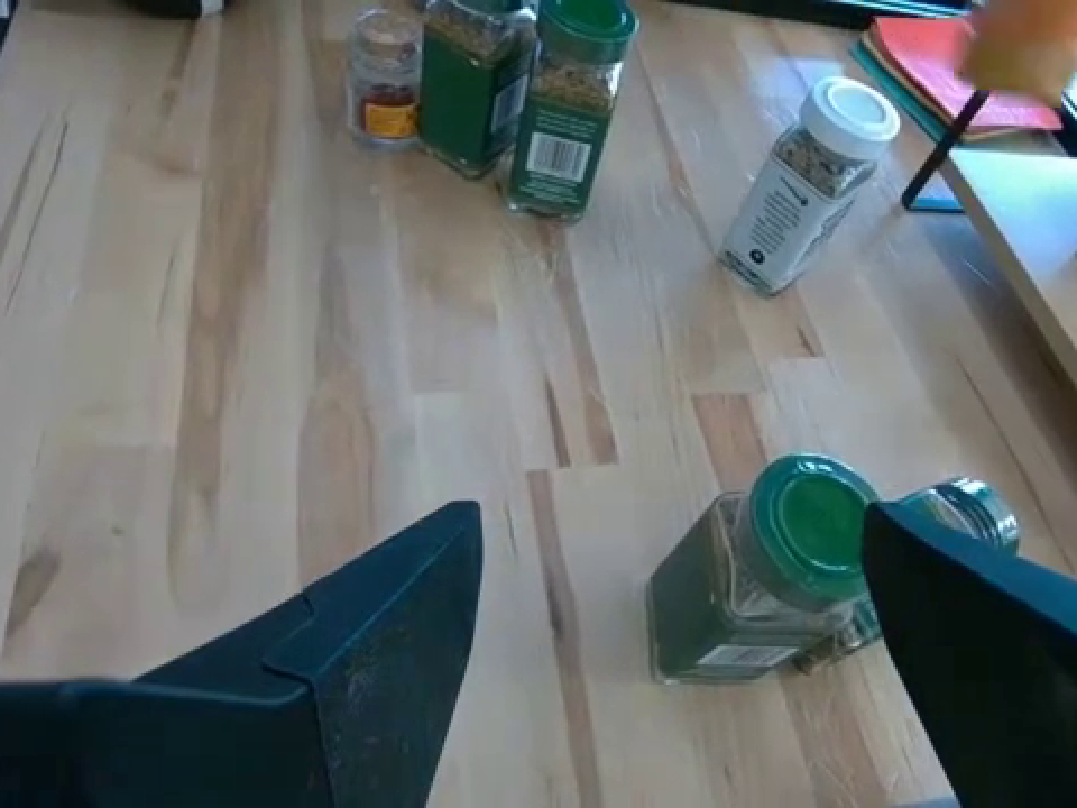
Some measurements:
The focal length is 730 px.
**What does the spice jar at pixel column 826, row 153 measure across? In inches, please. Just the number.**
1.8

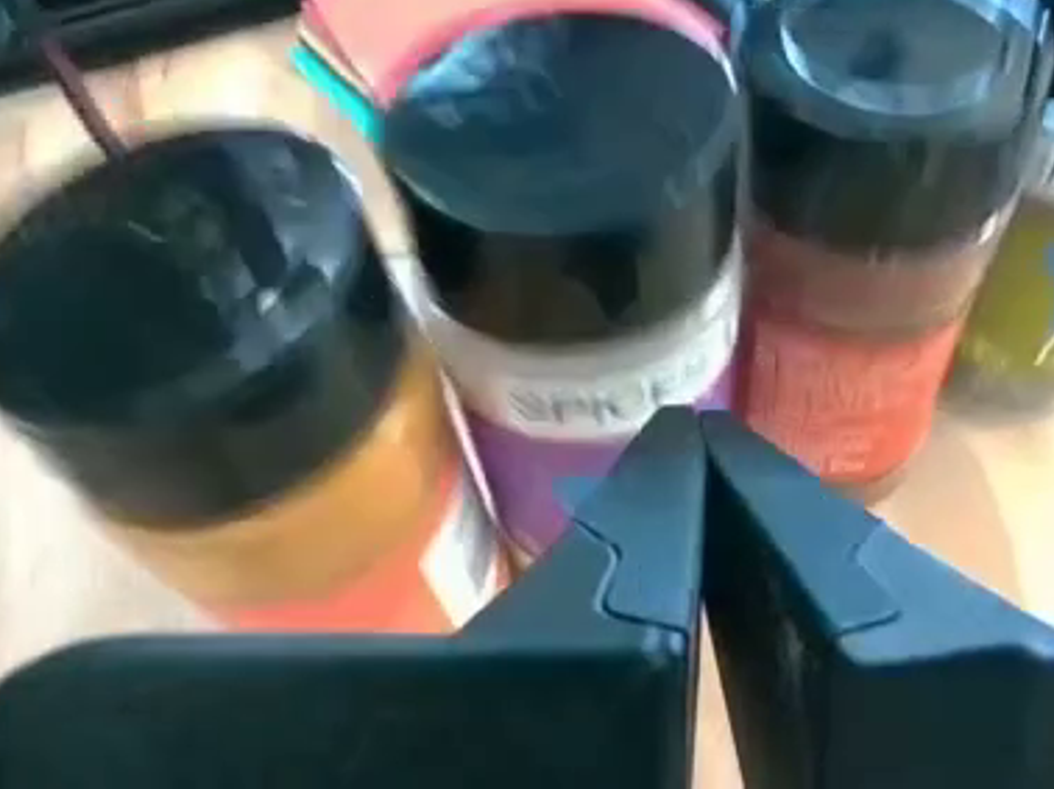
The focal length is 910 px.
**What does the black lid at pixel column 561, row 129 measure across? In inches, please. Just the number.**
1.5

